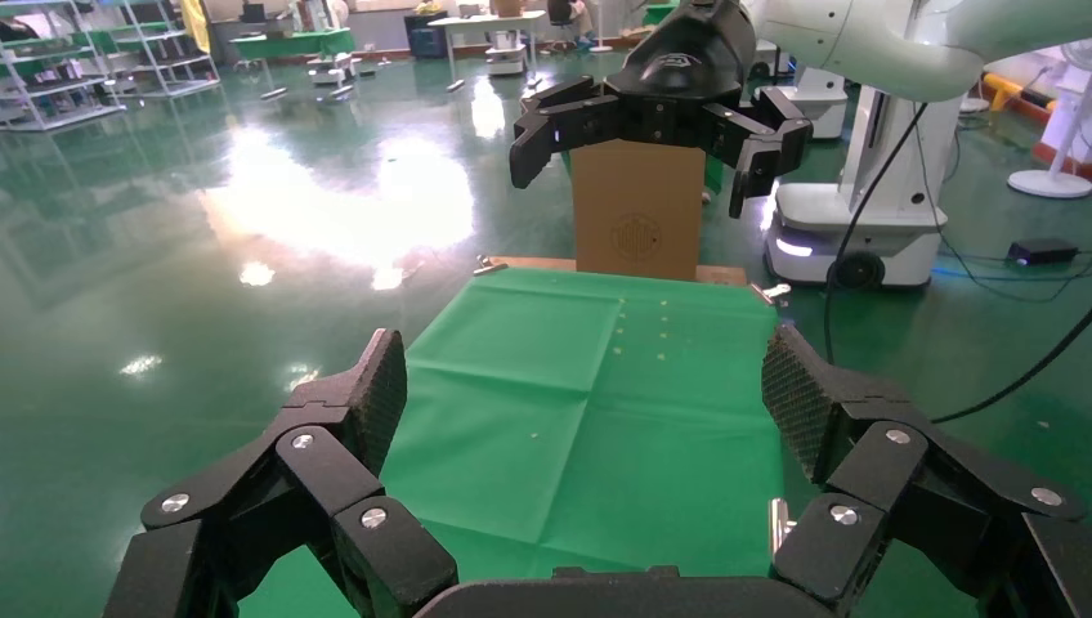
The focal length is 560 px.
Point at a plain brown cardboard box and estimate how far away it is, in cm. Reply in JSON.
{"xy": [639, 180], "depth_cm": 163.5}
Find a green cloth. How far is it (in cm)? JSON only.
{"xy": [585, 451], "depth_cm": 74.1}
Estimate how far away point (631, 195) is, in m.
1.663
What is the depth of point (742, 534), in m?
0.638
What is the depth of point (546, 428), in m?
0.777
